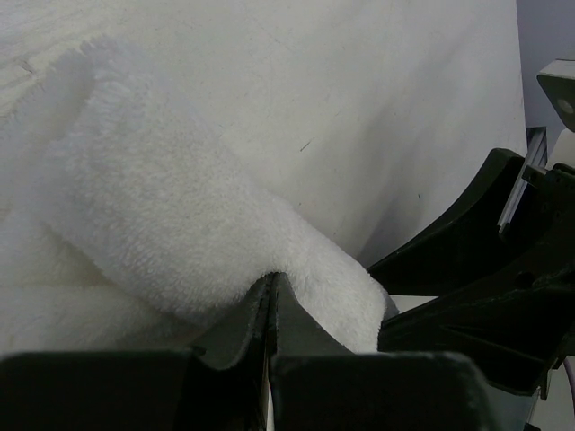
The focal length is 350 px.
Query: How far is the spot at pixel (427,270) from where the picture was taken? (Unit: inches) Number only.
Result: 8.7
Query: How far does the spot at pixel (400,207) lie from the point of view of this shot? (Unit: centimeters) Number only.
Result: 27.4
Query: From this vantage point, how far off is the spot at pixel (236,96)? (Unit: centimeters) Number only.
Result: 16.0
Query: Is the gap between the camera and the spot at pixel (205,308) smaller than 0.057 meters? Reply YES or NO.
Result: NO
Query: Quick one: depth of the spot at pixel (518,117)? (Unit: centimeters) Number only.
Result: 46.8
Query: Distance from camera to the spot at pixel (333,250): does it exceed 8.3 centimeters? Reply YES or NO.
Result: YES
